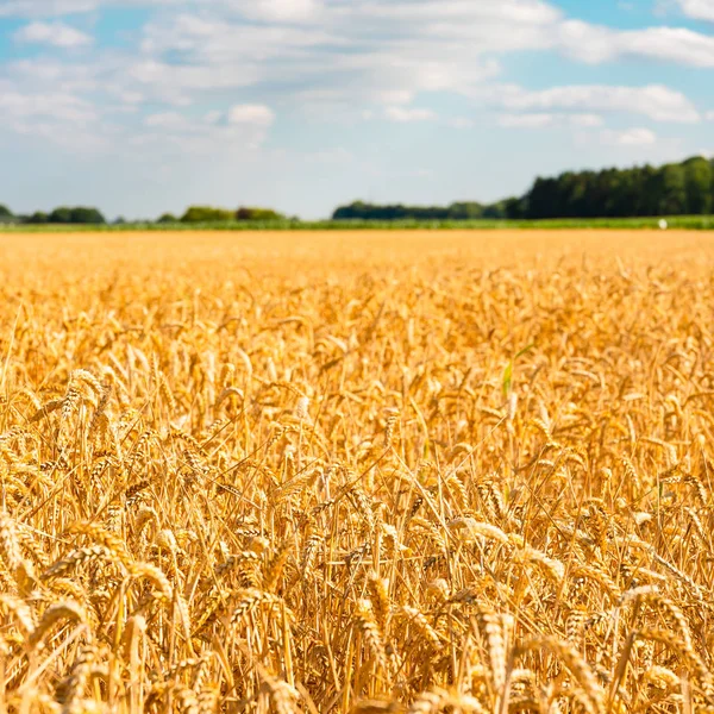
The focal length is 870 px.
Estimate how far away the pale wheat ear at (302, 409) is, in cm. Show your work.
Edge pixels: (304, 395), (301, 419)
Real span ≈ 8.0 cm
Span in the image = √((304 - 301)² + (419 - 395)²) = 24 px
Depth = focal length × real span / span in the image = 870 × 8.0 / 24 = 290.0 cm
